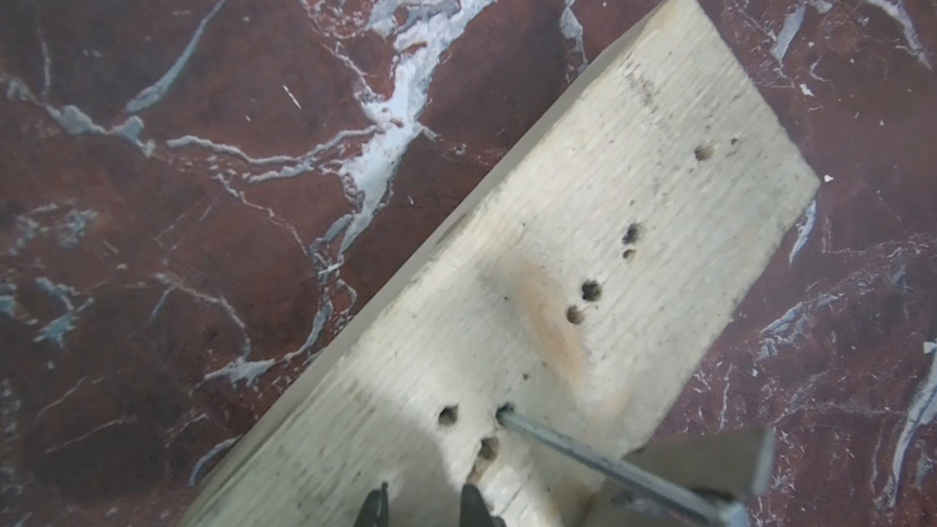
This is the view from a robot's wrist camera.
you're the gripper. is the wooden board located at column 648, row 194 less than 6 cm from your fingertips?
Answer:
No
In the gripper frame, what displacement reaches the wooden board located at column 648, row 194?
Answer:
Right by 6.6 cm; up by 5.1 cm; forward by 5.4 cm
